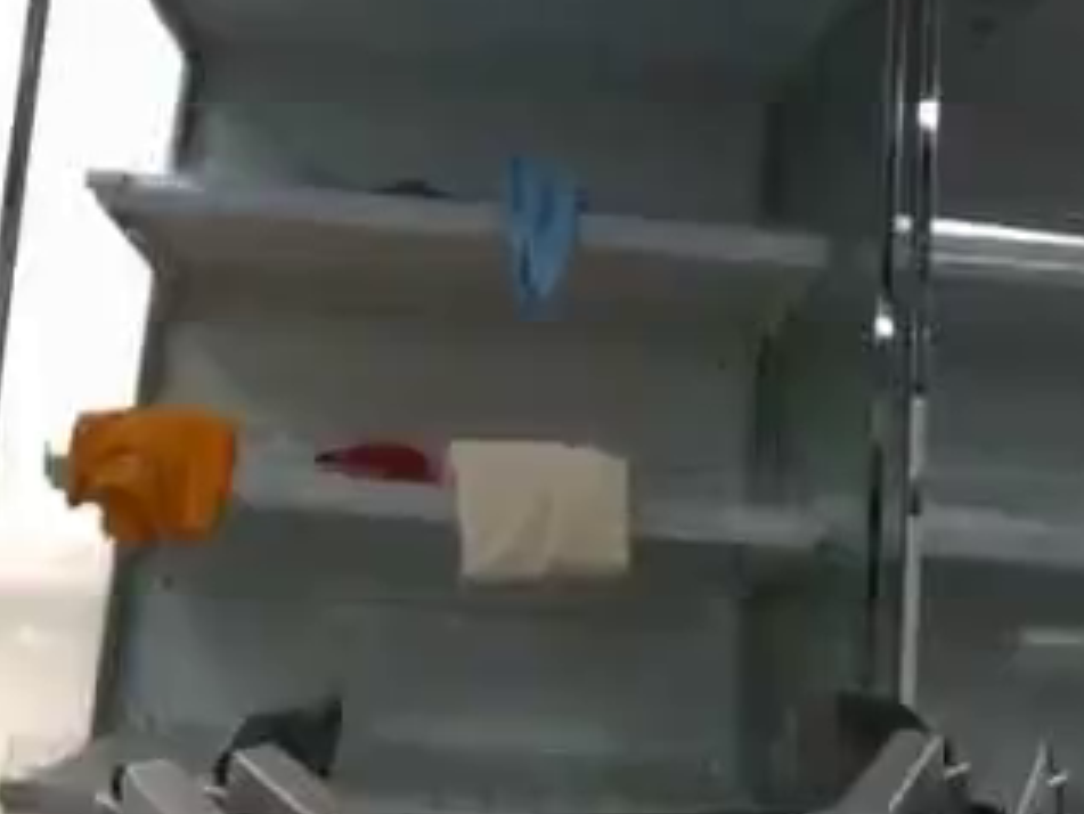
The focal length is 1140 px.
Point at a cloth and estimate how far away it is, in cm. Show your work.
Pixel: (545, 494)
Edges: (456, 511), (627, 511)
Size in pixels = 627 - 456 = 171 px
Real size ≈ 19.2 cm
Distance = focal length * real size / size in pixels = 1140 * 19.2 / 171 = 128.0 cm
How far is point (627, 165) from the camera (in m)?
1.737
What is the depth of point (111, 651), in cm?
159.2
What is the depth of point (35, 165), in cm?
120.3
